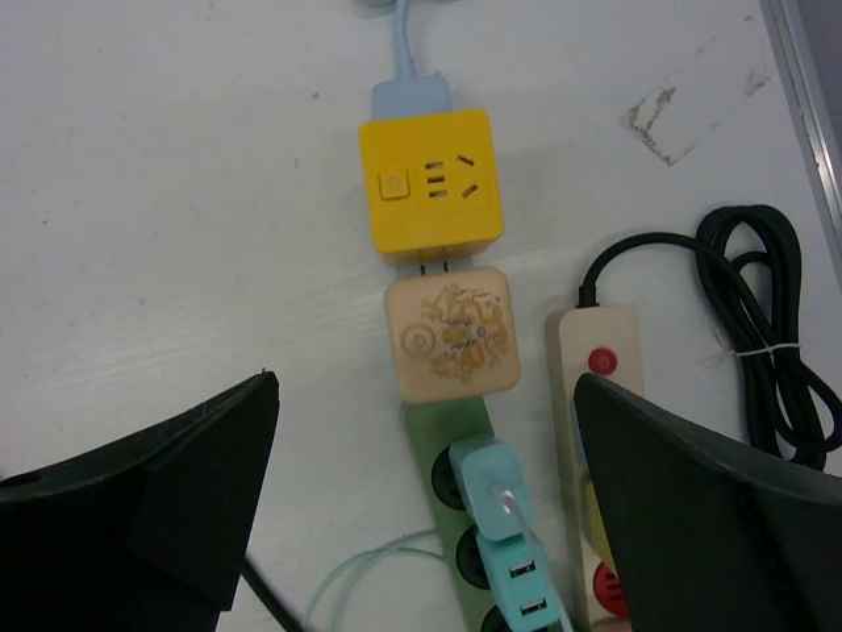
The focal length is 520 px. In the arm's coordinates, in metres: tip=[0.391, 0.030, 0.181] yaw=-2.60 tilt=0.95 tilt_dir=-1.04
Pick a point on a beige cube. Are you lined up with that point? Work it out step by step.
Beige cube: pixel (451, 321)
Spot straight below the gripper: (426, 378)
Error right in the image ≈ 0.011 m
Error up in the image ≈ 0.025 m
Image right, in the arm's axes = (cos(yaw), sin(yaw)) = (cos(-2.60), sin(-2.60)) = (-0.857, -0.516)
Image up, in the arm's axes = (-sin(yaw), cos(yaw)) = (0.516, -0.857)
Move = error right * image right + error up * image up = 0.011 * (-0.857, -0.516) + 0.025 * (0.516, -0.857) = (0.003, -0.027) m
New position = tip + move = (0.391, 0.030) + (0.003, -0.027) = (0.394, 0.003) m
Distance to move = sqrt(0.003^2 + (-0.027)^2) = 0.027 m
Lined up (within 0.02 m)? 0.027 >= 0.02, so no
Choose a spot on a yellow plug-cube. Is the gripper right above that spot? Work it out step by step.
Yellow plug-cube: pixel (428, 165)
Spot straight below the gripper: (426, 378)
Error right in the image ≈ 0.001 m
Error up in the image ≈ 0.094 m
Image right, in the arm's axes = (cos(yaw), sin(yaw)) = (cos(-2.60), sin(-2.60)) = (-0.857, -0.516)
Image up, in the arm's axes = (-sin(yaw), cos(yaw)) = (0.516, -0.857)
Move = error right * image right + error up * image up = 0.001 * (-0.857, -0.516) + 0.094 * (0.516, -0.857) = (0.048, -0.081) m
New position = tip + move = (0.391, 0.030) + (0.048, -0.081) = (0.439, -0.051) m
Distance to move = sqrt(0.048^2 + (-0.081)^2) = 0.094 m
Lined up (within 0.02 m)? 0.094 >= 0.02, so no
